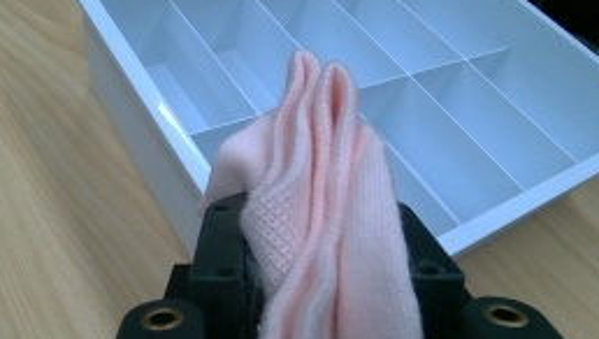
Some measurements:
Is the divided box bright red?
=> No, it's white or pale blue.
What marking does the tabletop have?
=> Wood grain
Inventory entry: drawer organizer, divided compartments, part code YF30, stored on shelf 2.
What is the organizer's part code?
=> The organizer's part code is YF30.
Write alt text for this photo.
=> A gripper holds a folded pink knitted fabric item in front of a pale box with compartments.
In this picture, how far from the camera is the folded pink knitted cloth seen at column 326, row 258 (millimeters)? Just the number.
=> 80
